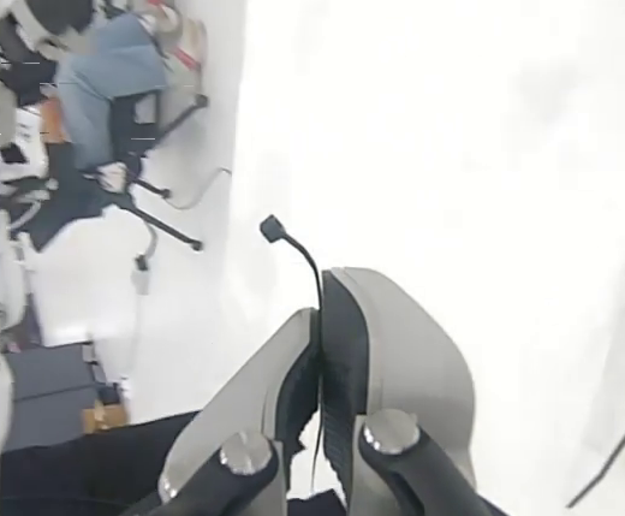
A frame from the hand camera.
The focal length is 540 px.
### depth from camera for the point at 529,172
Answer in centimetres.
The point at 529,172 appears at a camera distance of 24.9 cm.

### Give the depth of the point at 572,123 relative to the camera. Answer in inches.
Along the camera's viewing axis, the point at 572,123 is 9.1 in out.

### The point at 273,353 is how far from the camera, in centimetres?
The distance from the camera to the point at 273,353 is 10.9 cm.

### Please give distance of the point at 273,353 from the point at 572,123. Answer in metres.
The real-world distance between the point at 273,353 and the point at 572,123 is approximately 0.185 m.

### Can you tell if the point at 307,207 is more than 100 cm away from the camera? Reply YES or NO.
NO.

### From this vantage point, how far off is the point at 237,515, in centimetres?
The camera sees the point at 237,515 at a depth of 7.8 cm.

